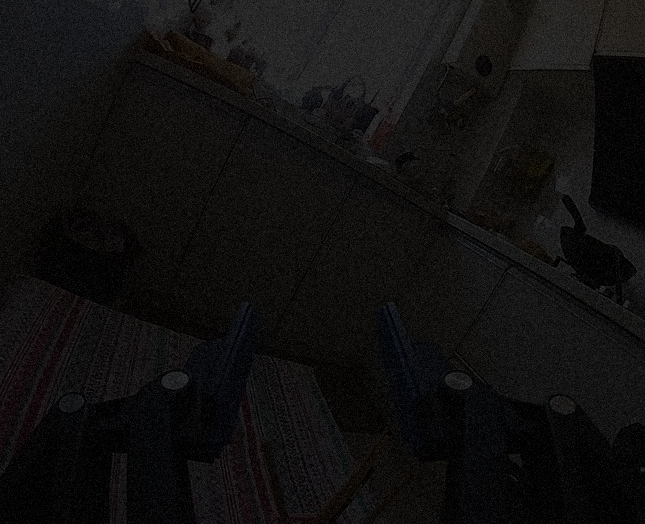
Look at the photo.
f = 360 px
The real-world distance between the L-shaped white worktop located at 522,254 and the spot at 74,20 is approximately 118 centimetres.
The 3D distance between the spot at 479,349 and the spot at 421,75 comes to 134 centimetres.
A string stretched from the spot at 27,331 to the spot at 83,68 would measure 53 centimetres.
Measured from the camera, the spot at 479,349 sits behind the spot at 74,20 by 58 centimetres.
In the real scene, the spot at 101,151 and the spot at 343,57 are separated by 125 centimetres, point to point.
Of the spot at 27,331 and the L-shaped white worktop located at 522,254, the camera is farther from the L-shaped white worktop located at 522,254.
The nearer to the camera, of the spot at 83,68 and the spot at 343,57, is the spot at 83,68.
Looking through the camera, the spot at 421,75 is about 157 centimetres away.
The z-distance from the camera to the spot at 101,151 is 88 centimetres.
